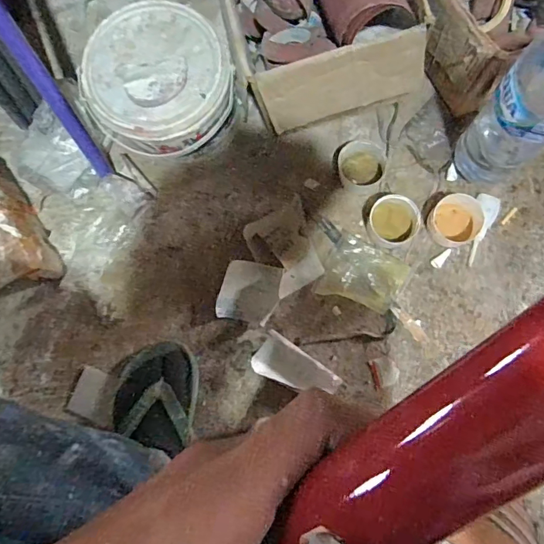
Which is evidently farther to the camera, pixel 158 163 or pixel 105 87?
pixel 158 163

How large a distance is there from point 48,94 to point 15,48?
0.06 metres

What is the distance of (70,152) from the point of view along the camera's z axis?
2.166ft

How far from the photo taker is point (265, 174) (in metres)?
0.66

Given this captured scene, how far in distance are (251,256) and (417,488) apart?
19.98 inches

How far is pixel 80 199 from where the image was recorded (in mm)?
679

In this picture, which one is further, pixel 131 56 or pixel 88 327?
pixel 88 327

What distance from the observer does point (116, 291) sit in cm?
66.8

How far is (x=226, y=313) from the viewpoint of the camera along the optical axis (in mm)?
632

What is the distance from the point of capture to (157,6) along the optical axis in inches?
22.02

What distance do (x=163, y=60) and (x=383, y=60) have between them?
0.27 metres

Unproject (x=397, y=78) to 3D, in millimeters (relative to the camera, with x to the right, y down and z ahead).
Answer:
(157, -243, 526)

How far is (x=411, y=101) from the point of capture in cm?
62.3

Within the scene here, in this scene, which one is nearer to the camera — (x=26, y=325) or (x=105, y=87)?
(x=105, y=87)

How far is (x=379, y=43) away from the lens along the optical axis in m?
0.47

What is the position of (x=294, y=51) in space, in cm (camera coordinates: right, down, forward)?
(2.7, -25.8, 50.0)

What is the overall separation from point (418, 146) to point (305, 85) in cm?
20.8

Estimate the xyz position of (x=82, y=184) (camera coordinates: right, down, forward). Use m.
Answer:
(-0.269, -0.131, 0.674)

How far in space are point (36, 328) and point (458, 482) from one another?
0.68 m

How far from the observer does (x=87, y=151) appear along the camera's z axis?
2.062 feet

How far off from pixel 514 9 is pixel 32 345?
2.647 feet
